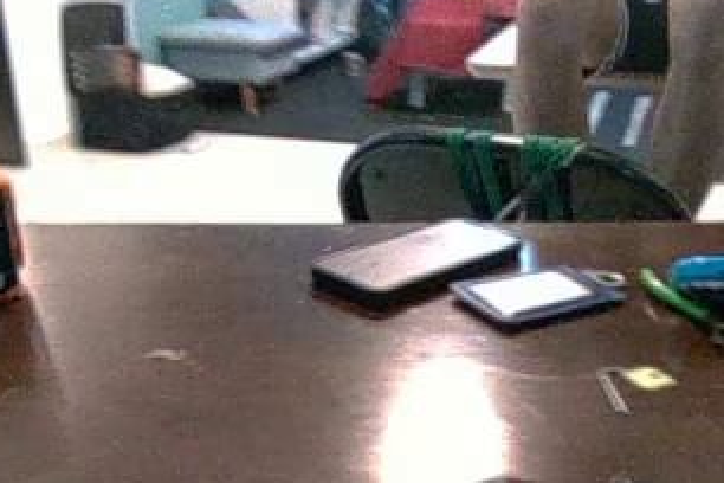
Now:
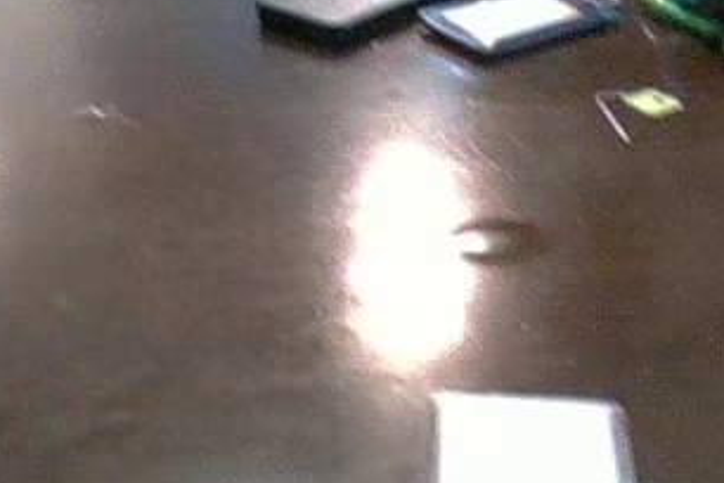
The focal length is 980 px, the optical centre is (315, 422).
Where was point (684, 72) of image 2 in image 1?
[679, 351]
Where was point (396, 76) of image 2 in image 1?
[427, 340]
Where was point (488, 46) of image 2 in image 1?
[508, 316]
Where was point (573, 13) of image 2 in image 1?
[584, 291]
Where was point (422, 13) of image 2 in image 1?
[452, 284]
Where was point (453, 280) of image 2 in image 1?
out of view
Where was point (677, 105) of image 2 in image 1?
[671, 381]
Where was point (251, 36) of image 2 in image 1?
[305, 294]
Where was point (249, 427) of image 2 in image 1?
out of view
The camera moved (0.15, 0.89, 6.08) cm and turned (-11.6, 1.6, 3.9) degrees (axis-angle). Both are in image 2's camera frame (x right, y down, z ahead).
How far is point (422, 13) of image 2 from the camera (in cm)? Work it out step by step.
In image 1: (452, 284)
Lens distortion: small
With the camera's turn undone = (452, 284) rotated by (11.6, -1.6, -3.9) degrees = (413, 65)
Shift in y = 65 - 13 = 52 px
Pixels from centre = 65 - 422 = -357 px
Depth = (focal length · move down - pixels from centre · move ahead) / shift = (980 · 0.89 - (-357) · 6.08) / 52 = (872.2 - (-2170.56)) / 52 = 3042.76 / 52 = 58.5 cm
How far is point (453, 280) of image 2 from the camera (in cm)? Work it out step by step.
In image 1: out of view, so can't triangulate
Depth by eye ≈ 36.9 cm
